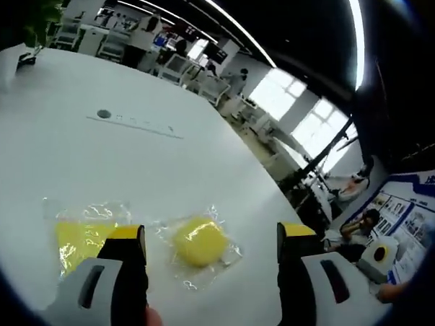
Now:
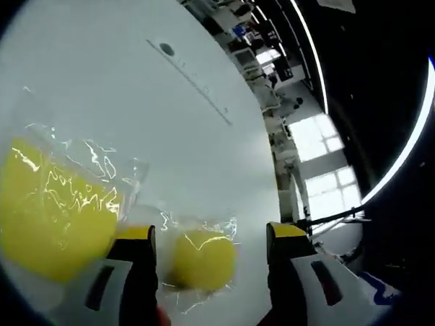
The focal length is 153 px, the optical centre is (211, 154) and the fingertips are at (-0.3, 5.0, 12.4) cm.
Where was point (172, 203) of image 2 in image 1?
[159, 216]
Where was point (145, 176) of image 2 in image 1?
[129, 208]
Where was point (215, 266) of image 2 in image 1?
[208, 245]
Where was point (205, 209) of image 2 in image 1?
[188, 209]
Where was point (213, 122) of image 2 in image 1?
[166, 146]
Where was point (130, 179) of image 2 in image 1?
[122, 214]
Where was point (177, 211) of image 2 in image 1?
[165, 219]
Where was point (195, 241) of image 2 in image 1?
[186, 234]
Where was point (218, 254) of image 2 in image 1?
[206, 235]
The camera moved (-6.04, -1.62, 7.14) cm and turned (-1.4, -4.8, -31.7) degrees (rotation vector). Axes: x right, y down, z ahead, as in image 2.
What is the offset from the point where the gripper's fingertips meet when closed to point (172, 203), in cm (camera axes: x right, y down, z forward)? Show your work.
In image 1: (159, 216)
Lens distortion: small
With the camera's turn undone = (159, 216) rotated by (1.4, 4.8, 31.7) degrees = (150, 178)
Parallax in y = 178 − 203 = -25 px
Pixels from centre = 178 − 154 = 24 px
Depth = (focal length × move down − pixels from centre × move ahead) / parallax = (153 × (-1.62) − 24 × 7.14) / (-25) = (-247.86 − 171.36) / (-25) = -419.22 / (-25) = 16.8 cm
Right of the camera ≈ -4.5 cm
Down from the camera ≈ 5.7 cm
Offset = (right, down, depth) − fingertips = (-4.5, 5.7, 16.8) − (-0.3, 5.0, 12.4) = (-4.2, 0.7, 4.4) cm
Would closing now pinch that exact spot? no
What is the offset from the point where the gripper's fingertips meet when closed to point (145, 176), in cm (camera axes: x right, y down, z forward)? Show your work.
In image 1: (129, 208)
Lens distortion: large, but it mostly cancels out here
With the camera's turn undone = (129, 208) rotated by (1.4, 4.8, 31.7) degrees = (131, 157)
Parallax in y = 157 − 176 = -19 px
Pixels from centre = 157 − 154 = 3 px
Depth = (focal length × move down − pixels from centre × move ahead) / parallax = (153 × (-1.62) − 3 × 7.14) / (-19) = (-247.86 − 21.42) / (-19) = -269.28 / (-19) = 14.2 cm
Right of the camera ≈ -6.6 cm
Down from the camera ≈ 2.1 cm
Offset = (right, down, depth) − fingertips = (-6.6, 2.1, 14.2) − (-0.3, 5.0, 12.4) = (-6.3, -2.9, 1.8) cm
Would closing now pinch that exact spot? no
